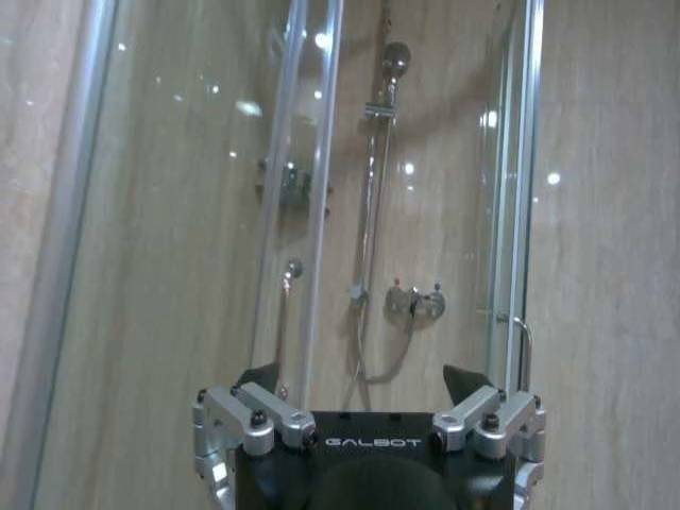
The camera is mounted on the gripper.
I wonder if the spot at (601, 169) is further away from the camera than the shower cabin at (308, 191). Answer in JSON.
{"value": true}
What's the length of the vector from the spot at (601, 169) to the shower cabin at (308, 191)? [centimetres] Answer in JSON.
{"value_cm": 107.0}
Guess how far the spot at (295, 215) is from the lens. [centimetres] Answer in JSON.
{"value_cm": 48.7}
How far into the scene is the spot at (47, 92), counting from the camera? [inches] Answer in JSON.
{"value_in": 21.2}
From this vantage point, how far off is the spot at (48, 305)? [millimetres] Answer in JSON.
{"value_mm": 532}
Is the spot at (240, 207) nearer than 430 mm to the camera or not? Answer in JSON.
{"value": false}
